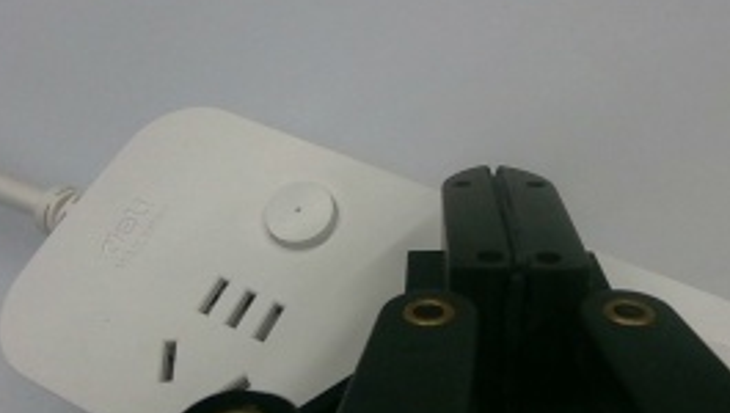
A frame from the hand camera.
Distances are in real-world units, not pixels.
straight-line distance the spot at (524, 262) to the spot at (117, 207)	9.1 cm
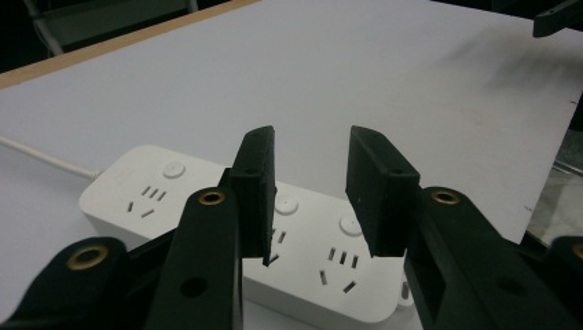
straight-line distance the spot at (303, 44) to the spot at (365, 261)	35.9 cm
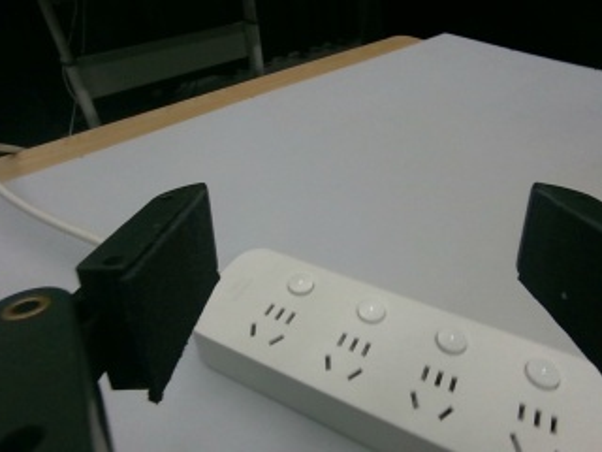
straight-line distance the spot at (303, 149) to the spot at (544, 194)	33.6 cm
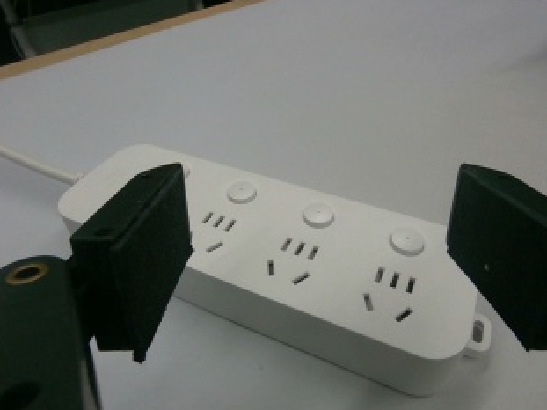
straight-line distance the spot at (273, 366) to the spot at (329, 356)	2.4 cm
